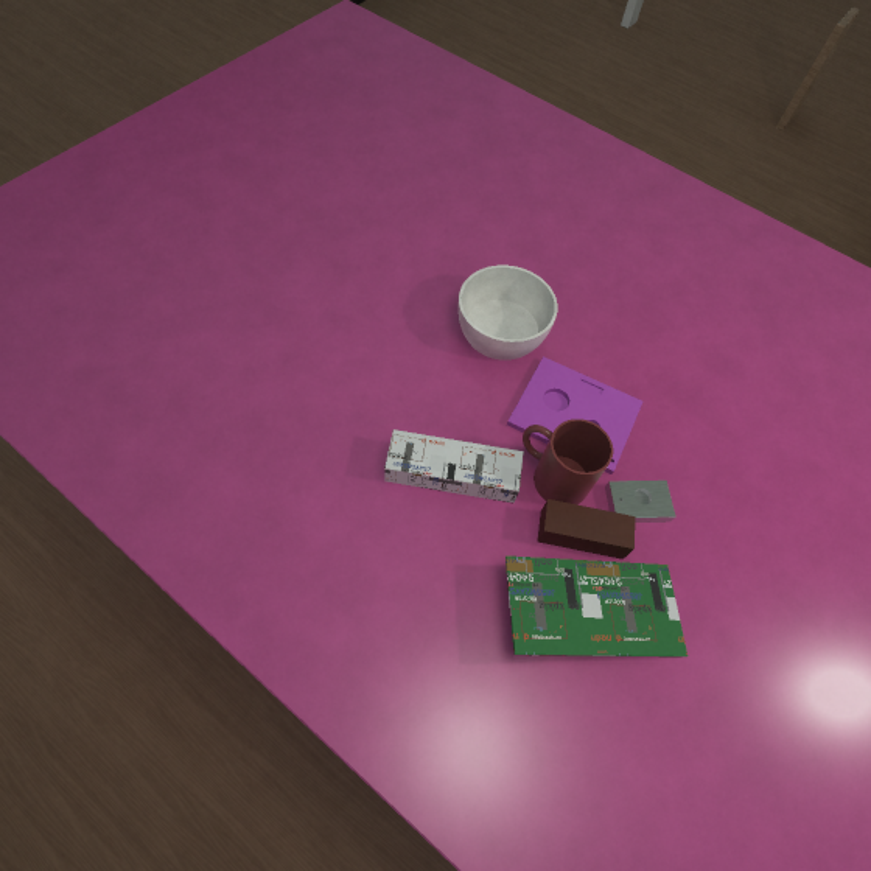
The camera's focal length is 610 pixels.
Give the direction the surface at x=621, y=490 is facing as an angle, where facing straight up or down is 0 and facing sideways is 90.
Around 1°
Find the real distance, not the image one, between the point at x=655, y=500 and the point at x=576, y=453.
Around 12.3 centimeters
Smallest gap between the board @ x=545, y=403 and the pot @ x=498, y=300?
Around 1.7 centimeters
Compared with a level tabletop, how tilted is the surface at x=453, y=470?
Around 1°
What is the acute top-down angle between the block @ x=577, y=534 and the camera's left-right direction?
Around 11°
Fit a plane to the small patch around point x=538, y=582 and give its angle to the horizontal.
Around 12°
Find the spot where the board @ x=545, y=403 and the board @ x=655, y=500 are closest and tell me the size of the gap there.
Around 1.8 centimeters
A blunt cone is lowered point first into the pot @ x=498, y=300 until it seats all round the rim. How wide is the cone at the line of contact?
Around 14.3 centimeters
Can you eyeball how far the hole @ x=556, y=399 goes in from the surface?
Around 1.0 centimeters
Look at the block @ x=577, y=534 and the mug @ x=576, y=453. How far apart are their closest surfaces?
Around 1.2 centimeters
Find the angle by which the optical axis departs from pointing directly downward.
Around 29°
